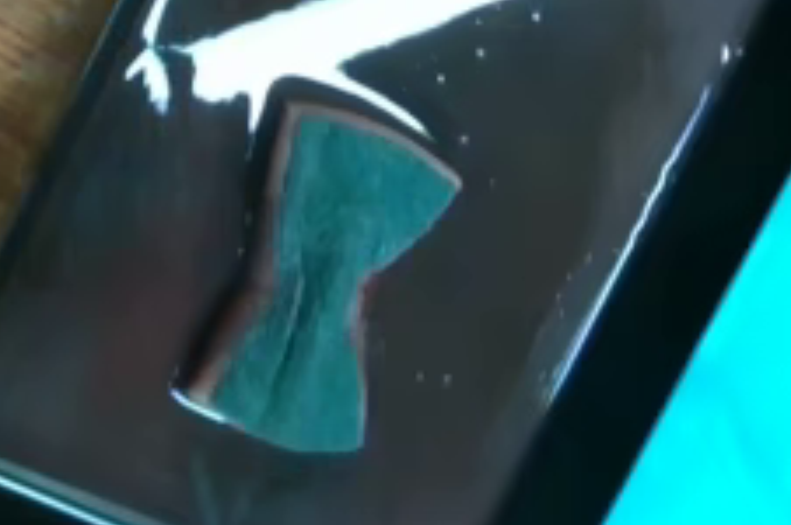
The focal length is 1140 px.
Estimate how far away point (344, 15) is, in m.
0.328
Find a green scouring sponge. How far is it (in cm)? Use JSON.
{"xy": [365, 187], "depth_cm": 30.8}
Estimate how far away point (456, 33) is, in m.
0.333
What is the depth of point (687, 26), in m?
0.343
